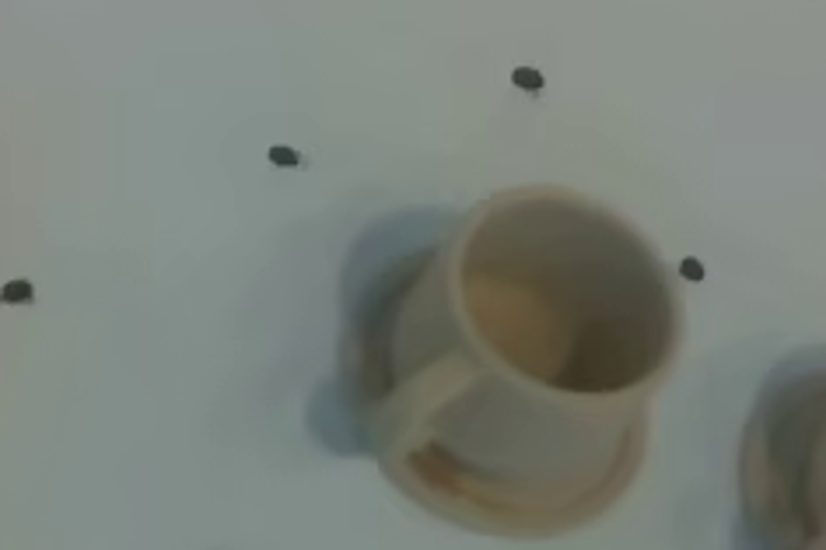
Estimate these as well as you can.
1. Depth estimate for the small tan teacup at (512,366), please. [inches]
17.4 inches
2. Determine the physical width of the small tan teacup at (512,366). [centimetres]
7.6 centimetres
